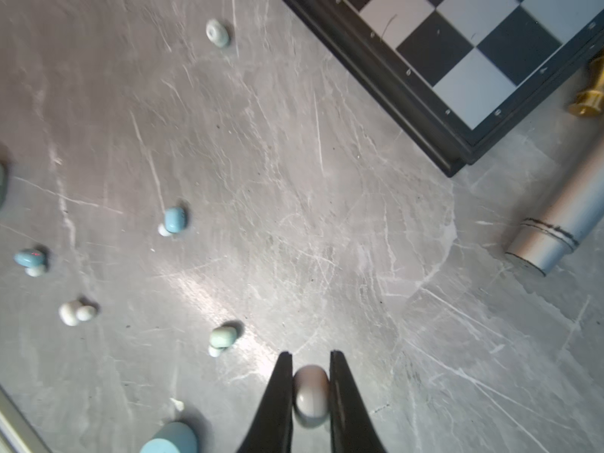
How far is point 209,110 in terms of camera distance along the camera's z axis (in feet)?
0.760

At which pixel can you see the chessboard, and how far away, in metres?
[468, 59], 0.156 metres

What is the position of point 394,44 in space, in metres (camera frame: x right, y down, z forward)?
(0.063, -0.115, 0.165)

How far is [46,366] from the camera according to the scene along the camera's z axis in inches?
10.15

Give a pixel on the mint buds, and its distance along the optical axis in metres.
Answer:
(222, 337), 0.209 metres

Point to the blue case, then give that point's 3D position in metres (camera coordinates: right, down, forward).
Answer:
(171, 437), at (-0.102, 0.155, 0.209)

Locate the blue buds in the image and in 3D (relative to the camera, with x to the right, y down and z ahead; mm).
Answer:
(174, 219), at (-108, -6, 222)

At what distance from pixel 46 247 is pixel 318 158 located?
0.281m

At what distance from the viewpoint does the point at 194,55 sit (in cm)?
23.7

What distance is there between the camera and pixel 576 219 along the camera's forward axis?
0.486 feet

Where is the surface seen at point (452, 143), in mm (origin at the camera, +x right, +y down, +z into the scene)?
(98, -51, 159)

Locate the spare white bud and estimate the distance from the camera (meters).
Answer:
[73,312], 0.242 meters

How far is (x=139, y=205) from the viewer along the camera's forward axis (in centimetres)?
24.3

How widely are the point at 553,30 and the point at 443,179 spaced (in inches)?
3.98

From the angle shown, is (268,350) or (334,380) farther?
(268,350)

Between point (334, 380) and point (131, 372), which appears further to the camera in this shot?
point (131, 372)

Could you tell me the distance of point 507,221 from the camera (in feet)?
0.596

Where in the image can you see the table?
(350, 196)

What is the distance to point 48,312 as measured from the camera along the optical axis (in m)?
0.260

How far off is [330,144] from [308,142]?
19 mm

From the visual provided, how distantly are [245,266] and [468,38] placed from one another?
0.731 feet

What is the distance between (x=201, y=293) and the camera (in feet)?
0.748

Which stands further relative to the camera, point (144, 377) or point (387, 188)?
point (144, 377)
